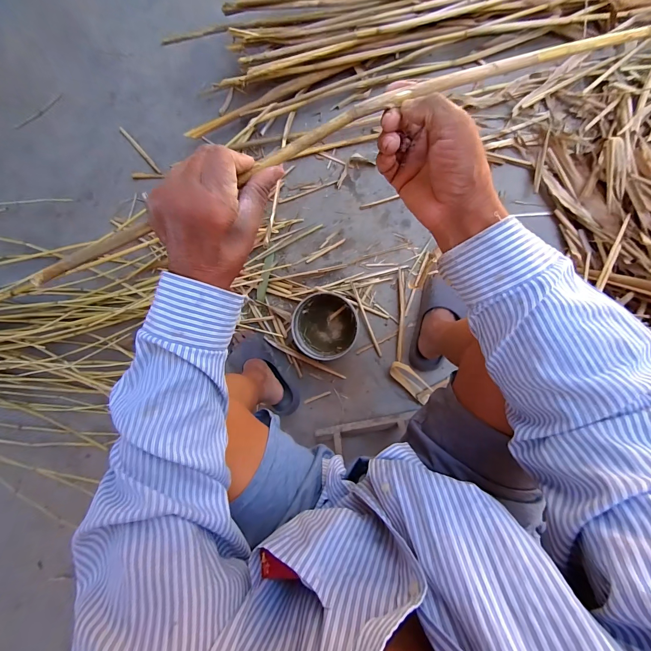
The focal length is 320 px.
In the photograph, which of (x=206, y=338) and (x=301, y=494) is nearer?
(x=206, y=338)

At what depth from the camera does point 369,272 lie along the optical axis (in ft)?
2.662

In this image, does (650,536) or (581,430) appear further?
(581,430)

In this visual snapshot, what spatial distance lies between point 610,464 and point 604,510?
36mm

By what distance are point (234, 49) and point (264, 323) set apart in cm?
64.6

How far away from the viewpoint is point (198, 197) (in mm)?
233

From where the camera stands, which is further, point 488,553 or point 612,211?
point 612,211

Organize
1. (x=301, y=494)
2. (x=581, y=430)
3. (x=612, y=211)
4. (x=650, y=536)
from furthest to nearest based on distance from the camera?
(x=612, y=211)
(x=301, y=494)
(x=581, y=430)
(x=650, y=536)

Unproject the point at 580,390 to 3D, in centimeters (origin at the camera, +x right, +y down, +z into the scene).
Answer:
(20.9, 5.3, 25.9)

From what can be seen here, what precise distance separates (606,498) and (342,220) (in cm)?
72.5

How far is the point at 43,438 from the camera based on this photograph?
1008mm

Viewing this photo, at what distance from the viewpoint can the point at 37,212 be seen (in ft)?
3.015

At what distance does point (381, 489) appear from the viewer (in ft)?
1.045

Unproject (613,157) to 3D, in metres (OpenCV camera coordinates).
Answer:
(0.611, -0.355, 0.673)

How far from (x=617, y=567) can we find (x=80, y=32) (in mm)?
1421

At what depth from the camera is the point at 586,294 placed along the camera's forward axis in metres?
0.281

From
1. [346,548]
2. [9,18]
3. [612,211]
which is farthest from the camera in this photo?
[9,18]

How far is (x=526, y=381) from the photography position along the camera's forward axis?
290 millimetres

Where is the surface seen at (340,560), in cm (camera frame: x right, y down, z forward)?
(1.3, 20.8, 28.1)

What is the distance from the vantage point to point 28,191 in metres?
0.919

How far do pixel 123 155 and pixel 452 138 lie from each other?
0.955 metres

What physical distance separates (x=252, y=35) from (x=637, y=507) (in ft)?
3.177

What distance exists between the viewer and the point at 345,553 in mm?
290
